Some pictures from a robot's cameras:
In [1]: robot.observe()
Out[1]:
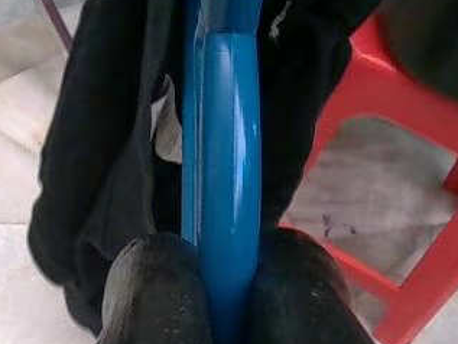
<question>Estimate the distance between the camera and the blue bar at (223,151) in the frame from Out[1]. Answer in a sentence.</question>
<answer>The camera is 8.2 centimeters from the blue bar at (223,151) in the frame from Out[1].</answer>
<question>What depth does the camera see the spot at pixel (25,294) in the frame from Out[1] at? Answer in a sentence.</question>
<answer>It's about 85.9 centimeters away.</answer>
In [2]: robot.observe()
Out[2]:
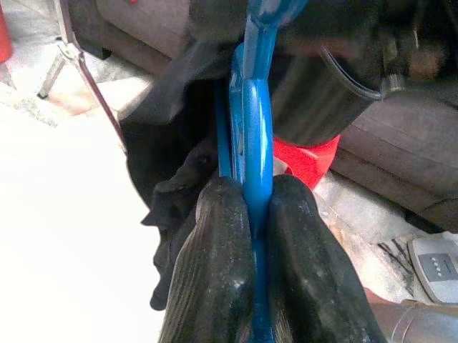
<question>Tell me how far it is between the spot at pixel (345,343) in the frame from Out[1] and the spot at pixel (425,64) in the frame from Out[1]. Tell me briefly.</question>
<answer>Looks like 58.2 centimeters.</answer>
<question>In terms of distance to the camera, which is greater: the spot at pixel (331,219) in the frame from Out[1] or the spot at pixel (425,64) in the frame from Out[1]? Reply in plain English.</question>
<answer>The spot at pixel (331,219) in the frame from Out[1], I'd say.</answer>
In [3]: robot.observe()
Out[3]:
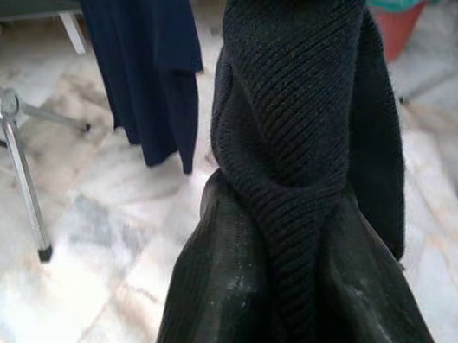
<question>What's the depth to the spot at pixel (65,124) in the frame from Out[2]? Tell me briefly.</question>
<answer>Depth: 101.0 centimeters.</answer>
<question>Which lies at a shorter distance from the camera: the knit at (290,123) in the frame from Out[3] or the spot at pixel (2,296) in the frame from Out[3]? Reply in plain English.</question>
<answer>Looks like the knit at (290,123) in the frame from Out[3].</answer>
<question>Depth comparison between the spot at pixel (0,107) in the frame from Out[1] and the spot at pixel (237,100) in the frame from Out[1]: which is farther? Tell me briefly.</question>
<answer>The spot at pixel (0,107) in the frame from Out[1].</answer>
